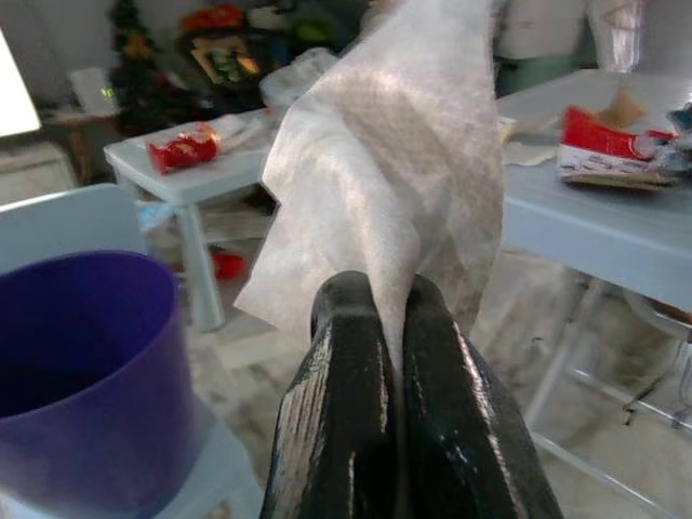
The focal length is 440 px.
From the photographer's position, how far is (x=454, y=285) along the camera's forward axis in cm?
11.7

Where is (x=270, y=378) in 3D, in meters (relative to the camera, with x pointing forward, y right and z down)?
(1.177, -0.203, 0.322)

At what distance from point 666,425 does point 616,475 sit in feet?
0.715

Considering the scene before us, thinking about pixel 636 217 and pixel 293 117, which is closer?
pixel 293 117

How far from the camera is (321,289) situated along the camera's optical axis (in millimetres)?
80

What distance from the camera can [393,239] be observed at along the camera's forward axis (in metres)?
0.082

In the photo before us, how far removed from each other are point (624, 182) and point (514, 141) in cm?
15.9

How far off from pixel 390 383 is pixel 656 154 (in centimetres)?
47.5

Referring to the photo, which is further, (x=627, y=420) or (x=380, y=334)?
(x=627, y=420)

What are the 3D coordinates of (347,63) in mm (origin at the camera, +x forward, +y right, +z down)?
(130, 0, -58)

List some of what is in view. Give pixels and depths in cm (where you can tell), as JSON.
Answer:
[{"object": "white tissue", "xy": [400, 163], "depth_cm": 11.6}, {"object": "purple rubbish bin", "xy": [75, 369]}]

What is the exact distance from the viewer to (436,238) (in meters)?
0.114

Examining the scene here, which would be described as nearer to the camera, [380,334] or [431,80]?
[380,334]

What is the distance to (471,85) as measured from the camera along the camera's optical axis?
119 millimetres

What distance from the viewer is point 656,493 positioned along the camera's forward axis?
2.928ft

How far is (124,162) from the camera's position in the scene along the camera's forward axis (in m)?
1.292

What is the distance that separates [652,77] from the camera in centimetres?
90.5

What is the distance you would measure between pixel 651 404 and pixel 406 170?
1259 mm
